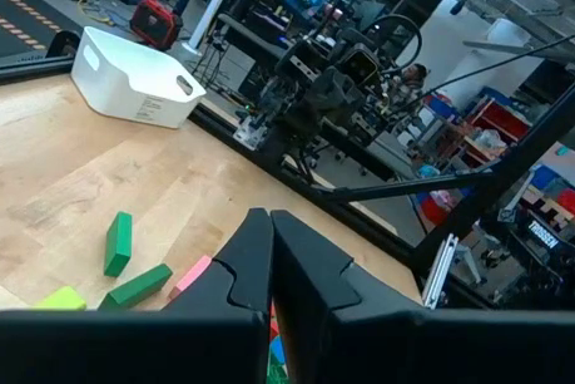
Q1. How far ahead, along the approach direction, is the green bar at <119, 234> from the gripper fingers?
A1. 0.240 meters

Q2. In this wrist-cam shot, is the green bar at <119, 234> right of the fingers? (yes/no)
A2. no

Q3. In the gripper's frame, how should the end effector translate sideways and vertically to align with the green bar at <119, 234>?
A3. 0.115 meters left, 0.136 meters down

